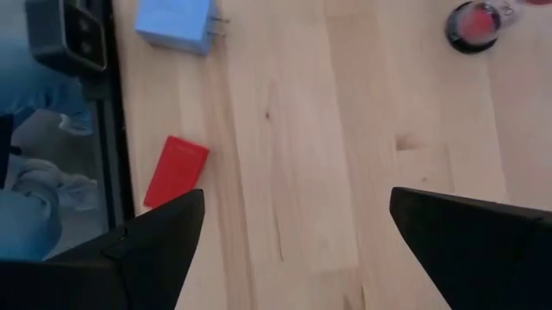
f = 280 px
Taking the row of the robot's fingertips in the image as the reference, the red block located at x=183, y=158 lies above it.
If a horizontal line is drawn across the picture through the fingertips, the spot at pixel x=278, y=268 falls below it.
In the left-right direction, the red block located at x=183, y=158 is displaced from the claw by 0.09 m left.
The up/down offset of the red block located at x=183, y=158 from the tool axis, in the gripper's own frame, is 0.03 m down.
